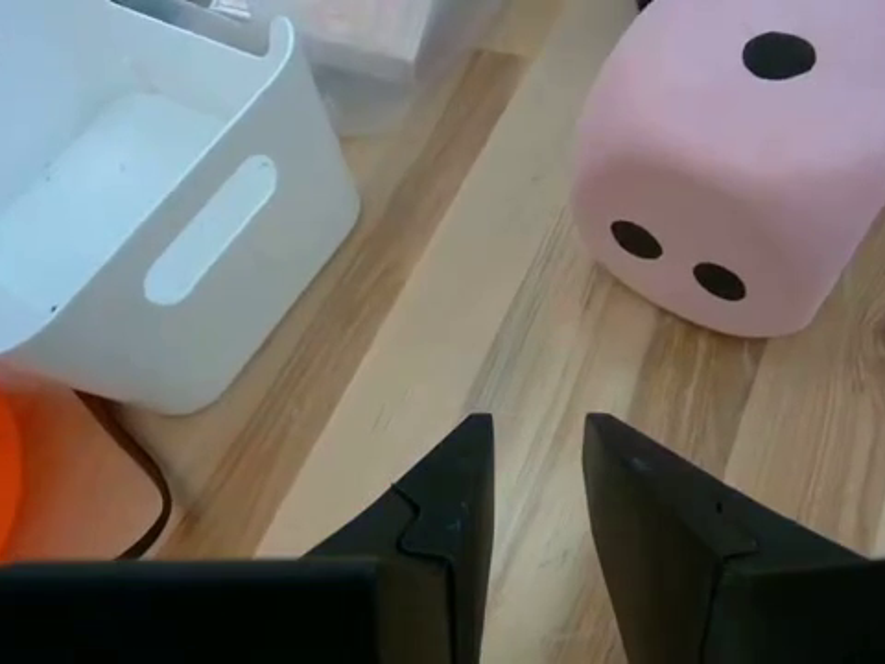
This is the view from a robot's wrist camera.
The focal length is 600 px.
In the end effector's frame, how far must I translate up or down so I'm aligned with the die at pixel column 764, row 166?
Up: 4.6 centimeters.
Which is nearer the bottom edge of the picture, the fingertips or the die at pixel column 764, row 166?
The fingertips.
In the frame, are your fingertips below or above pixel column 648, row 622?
Above.
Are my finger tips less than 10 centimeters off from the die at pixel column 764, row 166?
Yes.
